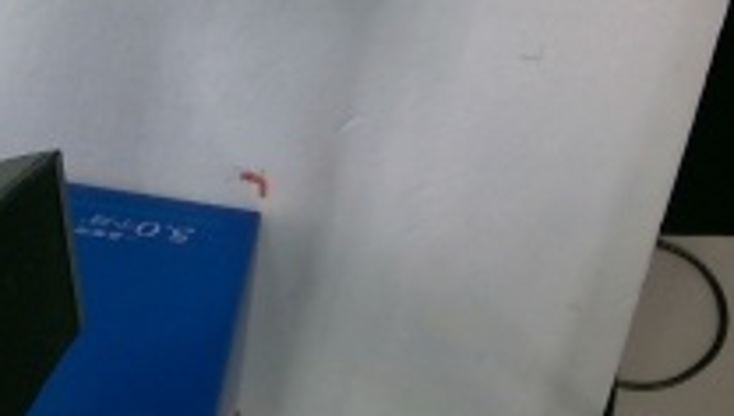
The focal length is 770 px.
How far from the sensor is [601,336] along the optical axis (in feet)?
0.959

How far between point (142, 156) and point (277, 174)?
4.5cm

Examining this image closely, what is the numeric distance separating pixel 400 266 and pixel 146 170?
95 millimetres

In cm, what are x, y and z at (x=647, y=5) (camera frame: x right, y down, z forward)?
(9.2, -6.7, 24.8)

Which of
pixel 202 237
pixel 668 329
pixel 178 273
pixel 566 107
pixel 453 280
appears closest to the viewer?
pixel 178 273

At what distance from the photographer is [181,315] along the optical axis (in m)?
0.197

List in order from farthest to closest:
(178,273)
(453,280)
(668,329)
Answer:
1. (668,329)
2. (453,280)
3. (178,273)

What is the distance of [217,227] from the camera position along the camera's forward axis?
9.76 inches

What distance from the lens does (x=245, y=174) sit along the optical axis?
0.859 feet

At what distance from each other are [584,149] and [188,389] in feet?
0.524

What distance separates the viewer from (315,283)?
278 mm

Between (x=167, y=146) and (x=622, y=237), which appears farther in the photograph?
(x=622, y=237)

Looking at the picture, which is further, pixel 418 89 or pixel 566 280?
pixel 566 280

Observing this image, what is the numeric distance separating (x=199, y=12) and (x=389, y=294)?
119mm

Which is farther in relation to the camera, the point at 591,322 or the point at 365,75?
the point at 591,322

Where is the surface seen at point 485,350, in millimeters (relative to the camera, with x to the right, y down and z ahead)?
(45, 54, 293)

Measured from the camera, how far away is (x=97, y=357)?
17.4 cm

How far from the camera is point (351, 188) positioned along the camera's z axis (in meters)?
0.266

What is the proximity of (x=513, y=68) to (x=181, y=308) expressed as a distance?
0.433ft

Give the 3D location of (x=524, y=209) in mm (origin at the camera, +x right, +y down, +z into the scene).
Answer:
(56, 0, 272)

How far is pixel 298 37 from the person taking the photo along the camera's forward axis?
24.6cm

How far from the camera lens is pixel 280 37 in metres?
0.246

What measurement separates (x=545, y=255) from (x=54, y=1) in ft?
0.614
